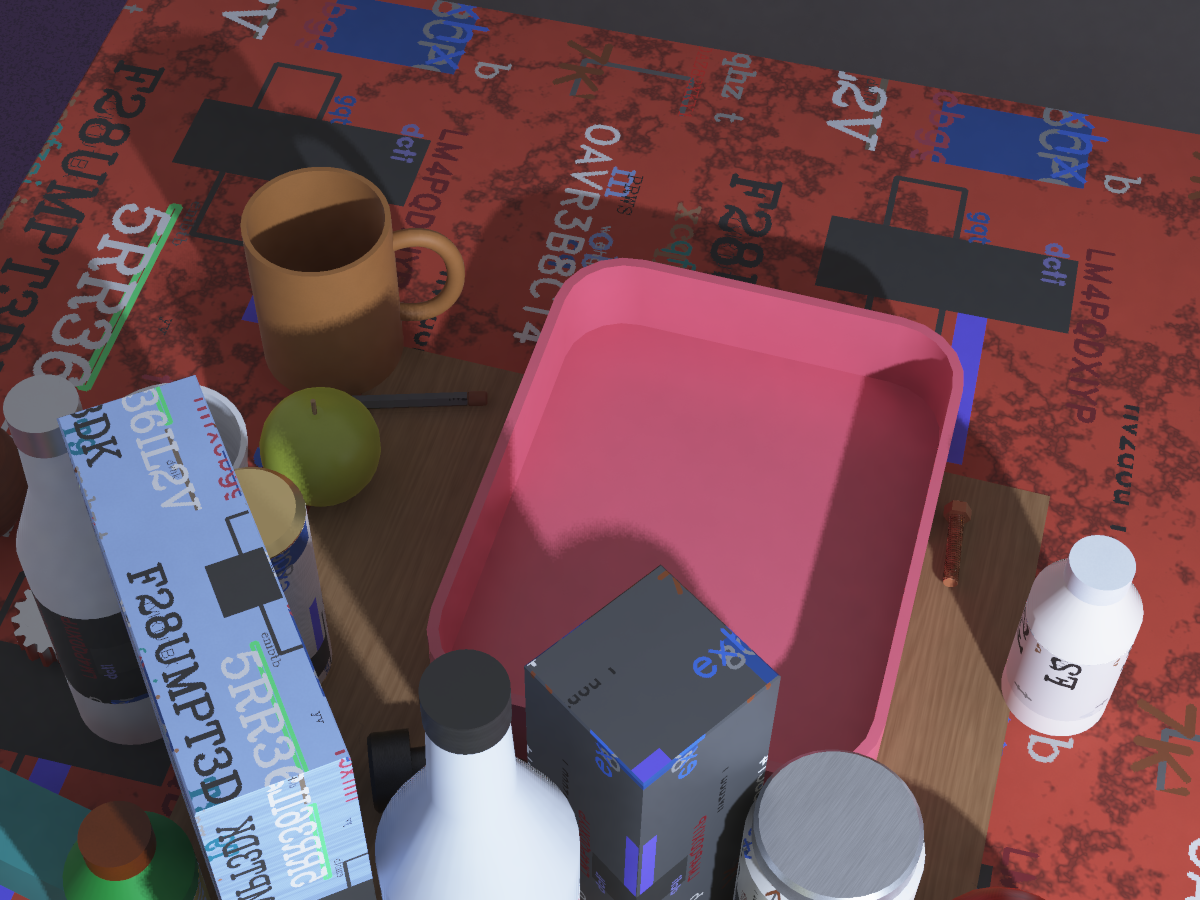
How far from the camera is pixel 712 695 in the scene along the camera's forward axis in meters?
0.77

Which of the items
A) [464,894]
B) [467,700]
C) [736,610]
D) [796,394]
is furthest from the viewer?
[796,394]

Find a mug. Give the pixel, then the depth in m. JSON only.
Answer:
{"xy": [345, 303], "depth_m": 1.052}

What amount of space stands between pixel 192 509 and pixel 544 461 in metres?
0.37

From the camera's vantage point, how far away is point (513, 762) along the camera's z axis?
2.278 ft

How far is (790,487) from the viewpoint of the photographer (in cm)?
107.6

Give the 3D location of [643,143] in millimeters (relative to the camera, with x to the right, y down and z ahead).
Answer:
(26, -186, 1232)

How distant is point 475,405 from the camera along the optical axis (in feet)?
3.63

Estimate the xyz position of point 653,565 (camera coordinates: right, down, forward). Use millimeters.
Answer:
(28, 60, 1045)

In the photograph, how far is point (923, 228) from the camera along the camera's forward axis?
119.3cm

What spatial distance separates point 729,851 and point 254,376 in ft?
1.33

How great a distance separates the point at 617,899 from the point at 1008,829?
0.22 m

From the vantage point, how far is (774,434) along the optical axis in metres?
1.10

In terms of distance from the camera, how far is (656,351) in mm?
1130

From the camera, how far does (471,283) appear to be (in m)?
1.16

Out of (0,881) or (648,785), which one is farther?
(0,881)

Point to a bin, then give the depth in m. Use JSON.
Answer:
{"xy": [715, 486], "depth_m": 1.076}

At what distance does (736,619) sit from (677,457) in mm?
105
